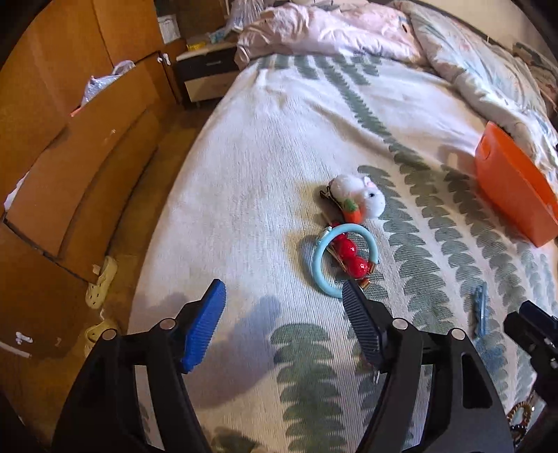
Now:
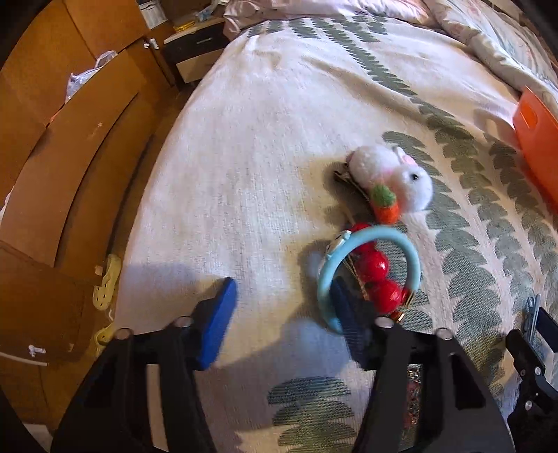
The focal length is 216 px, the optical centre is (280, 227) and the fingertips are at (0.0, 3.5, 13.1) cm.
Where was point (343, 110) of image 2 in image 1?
[332, 148]
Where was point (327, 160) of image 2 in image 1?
[316, 183]
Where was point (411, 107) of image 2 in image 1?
[382, 147]
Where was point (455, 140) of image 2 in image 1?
[415, 171]
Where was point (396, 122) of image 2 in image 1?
[370, 158]
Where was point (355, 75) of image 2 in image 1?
[344, 120]
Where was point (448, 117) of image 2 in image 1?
[411, 154]
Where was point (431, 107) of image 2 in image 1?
[399, 146]
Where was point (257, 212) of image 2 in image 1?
[268, 214]
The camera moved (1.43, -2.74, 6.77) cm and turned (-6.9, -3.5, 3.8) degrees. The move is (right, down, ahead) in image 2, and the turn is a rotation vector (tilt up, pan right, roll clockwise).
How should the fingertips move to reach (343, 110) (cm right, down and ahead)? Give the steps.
Match in image 1: (332, 148)
Lens distortion: too large to triangulate
Depth by eye ≈ 17.7 cm
Right of the camera ≈ 6.0 cm
Down from the camera ≈ -11.0 cm
Offset = (right, down, depth) - fingertips = (6.0, -11.0, 17.7) - (0.0, 3.5, 13.1) = (6.0, -14.5, 4.6) cm
Between the fingers? no
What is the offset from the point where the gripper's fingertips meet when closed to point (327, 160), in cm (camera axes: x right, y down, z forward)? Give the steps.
Match in image 1: (316, 183)
Lens distortion: small
Corrected for the turn = (316, 183) rotated by (6.9, 3.5, -3.8) degrees = (327, 152)
Shift in y = 152 - 160 = -8 px, too small to triangulate
Depth by eye ≈ 14.9 cm
Right of the camera ≈ 3.4 cm
Down from the camera ≈ -4.8 cm
Offset = (right, down, depth) - fingertips = (3.4, -4.8, 14.9) - (0.0, 3.5, 13.1) = (3.4, -8.3, 1.8) cm
Between the fingers? no
